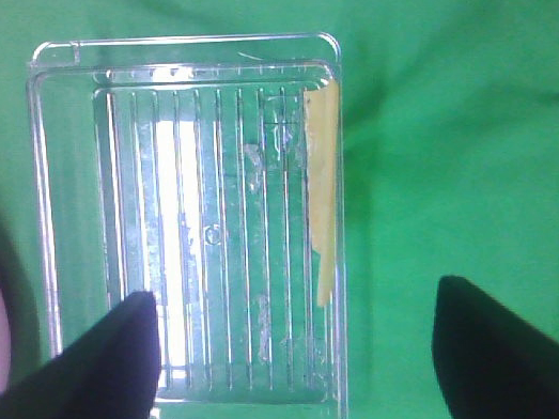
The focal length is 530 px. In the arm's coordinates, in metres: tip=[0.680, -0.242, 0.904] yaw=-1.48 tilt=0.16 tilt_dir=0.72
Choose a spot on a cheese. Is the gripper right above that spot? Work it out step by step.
Cheese: at (321, 192)
Going straight down, the gripper lands at: (307, 171)
Offset right in the picture ≈ 0.007 m
Offset up in the picture ≈ -0.009 m
Picture right, in the arm's axes = (cos(yaw), sin(yaw)) = (cos(-1.48), sin(-1.48)) = (0.091, -0.996)
Picture up, in the arm's axes = (-sin(yaw), cos(yaw)) = (0.996, 0.091)
Move = offset right * picture right + offset up * picture up = 0.007 * (0.091, -0.996) + (-0.009) * (0.996, 0.091) = (-0.008, -0.008) m
Goal = tip + move = (0.680, -0.242) + (-0.008, -0.008) = (0.672, -0.250) m
Length of the move = sqrt((-0.008)^2 + (-0.008)^2) = 0.011 m
Lined up (within 0.02 m)? 0.011 < 0.02, so yes
